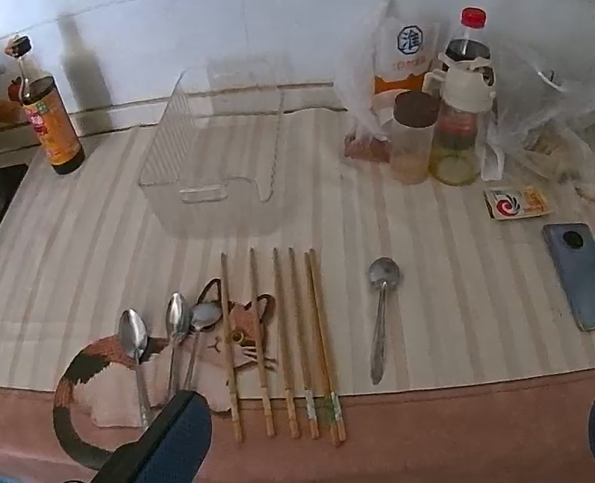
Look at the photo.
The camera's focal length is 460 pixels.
Distance from the spot at pixel [108, 98] to the phone at [586, 276], in millimeters? -> Approximately 779 millimetres
From the camera's point of view, is the phone at [586, 276] more than 300 millimetres away? -> Yep
How far is the spot at pixel [502, 376] from where the picture was taken, in millimeters? -> Approximately 426 millimetres
Camera distance of the spot at pixel [89, 421], in millimeters? -> Approximately 442 millimetres
How much is the distance from the spot at pixel [502, 376] to the spot at pixel [534, 408], in millimeters? -> Approximately 49 millimetres
Which sits closer to the camera, the spot at pixel [534, 408] or the spot at pixel [108, 98], in this frame? -> The spot at pixel [534, 408]
does the spot at pixel [65, 219] exceed 1000 millimetres in distance from the camera -> Nope
